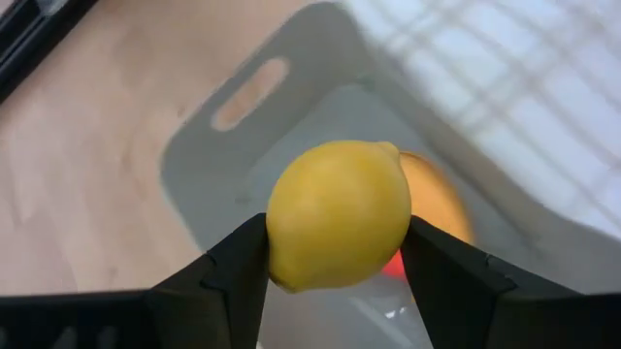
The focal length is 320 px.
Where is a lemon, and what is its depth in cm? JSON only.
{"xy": [339, 215], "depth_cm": 7.3}
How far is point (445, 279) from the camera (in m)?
0.079
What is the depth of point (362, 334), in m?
0.195
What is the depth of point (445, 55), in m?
0.184
